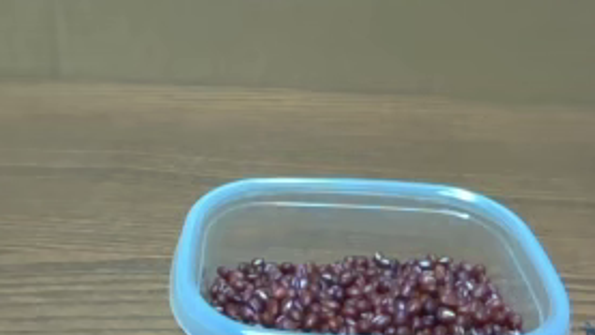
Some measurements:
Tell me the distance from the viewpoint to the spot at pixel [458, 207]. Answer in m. 0.350 m
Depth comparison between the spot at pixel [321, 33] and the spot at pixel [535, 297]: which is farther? the spot at pixel [321, 33]
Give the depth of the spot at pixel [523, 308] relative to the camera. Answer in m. 0.311 m
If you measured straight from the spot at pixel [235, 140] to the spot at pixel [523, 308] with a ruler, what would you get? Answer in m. 0.282 m
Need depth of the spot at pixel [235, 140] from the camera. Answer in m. 0.539 m
